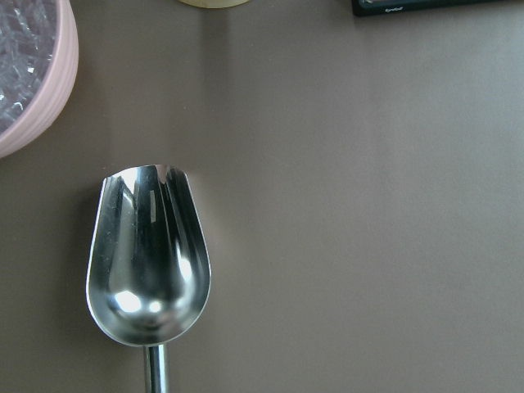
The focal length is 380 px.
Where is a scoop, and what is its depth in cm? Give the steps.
Pixel: (149, 262)
Edges: (140, 346), (162, 166)
Apparent size = √((162 - 140)² + (346 - 166)²) = 181 px
True size ≈ 14.3 cm
Distance from the camera = focal length × true size / apparent size = 380 × 14.3 / 181 = 30.0 cm
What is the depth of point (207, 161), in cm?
33.3
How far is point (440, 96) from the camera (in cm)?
34.1
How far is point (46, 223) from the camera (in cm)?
32.8
